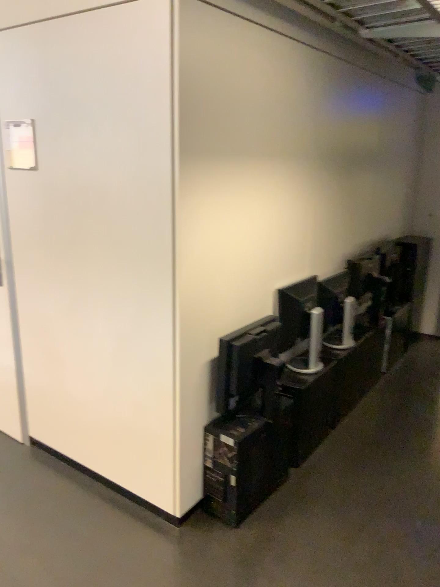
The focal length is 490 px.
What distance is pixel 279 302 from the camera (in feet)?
7.95

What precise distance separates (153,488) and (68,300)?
3.04 feet

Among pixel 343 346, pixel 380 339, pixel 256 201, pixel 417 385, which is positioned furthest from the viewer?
pixel 417 385

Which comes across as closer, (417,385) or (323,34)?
(323,34)

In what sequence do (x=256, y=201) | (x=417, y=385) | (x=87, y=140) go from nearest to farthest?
(x=87, y=140) → (x=256, y=201) → (x=417, y=385)

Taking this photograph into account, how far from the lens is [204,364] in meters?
2.07

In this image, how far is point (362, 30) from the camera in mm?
2348

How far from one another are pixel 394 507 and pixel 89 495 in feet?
4.70

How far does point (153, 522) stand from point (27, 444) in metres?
0.98

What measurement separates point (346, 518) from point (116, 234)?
5.29 ft

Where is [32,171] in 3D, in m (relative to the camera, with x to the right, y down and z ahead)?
(-0.85, -0.52, 2.24)

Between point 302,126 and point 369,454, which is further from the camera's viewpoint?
point 369,454

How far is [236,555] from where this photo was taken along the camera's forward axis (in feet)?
6.55

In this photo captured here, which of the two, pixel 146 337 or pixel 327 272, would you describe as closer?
pixel 146 337

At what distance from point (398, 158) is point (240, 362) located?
2.38 metres

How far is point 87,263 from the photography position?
213 centimetres

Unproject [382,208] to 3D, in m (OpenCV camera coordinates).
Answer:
(1.25, -0.60, 3.73)

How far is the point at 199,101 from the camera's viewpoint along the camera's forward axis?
71.0 inches

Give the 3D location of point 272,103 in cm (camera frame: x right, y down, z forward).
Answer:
(24, -83, 221)

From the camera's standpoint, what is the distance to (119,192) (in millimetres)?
1922

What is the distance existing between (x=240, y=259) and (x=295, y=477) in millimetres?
1169

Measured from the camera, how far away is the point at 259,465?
227 cm

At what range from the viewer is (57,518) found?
2.18m
